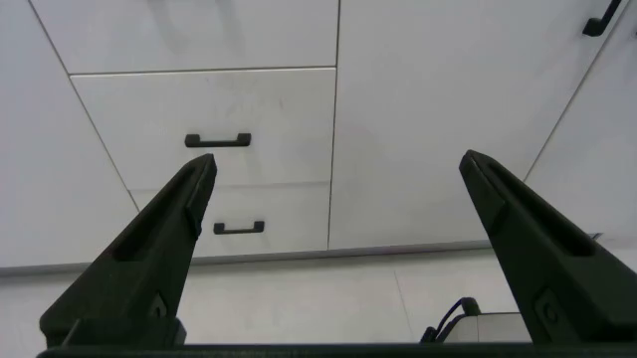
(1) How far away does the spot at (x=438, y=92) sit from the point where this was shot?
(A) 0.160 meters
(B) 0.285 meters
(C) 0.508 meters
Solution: C
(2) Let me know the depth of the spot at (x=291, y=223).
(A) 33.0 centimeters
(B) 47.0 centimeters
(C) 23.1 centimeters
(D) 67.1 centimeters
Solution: D
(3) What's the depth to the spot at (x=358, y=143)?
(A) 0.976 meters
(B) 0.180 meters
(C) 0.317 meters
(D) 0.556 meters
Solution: D
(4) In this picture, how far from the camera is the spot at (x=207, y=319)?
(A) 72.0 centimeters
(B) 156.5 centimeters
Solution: A
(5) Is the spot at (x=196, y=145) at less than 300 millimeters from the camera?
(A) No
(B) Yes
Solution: A
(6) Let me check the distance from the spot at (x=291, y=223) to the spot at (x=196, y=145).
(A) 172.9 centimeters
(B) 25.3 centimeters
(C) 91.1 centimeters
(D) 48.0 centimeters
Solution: B
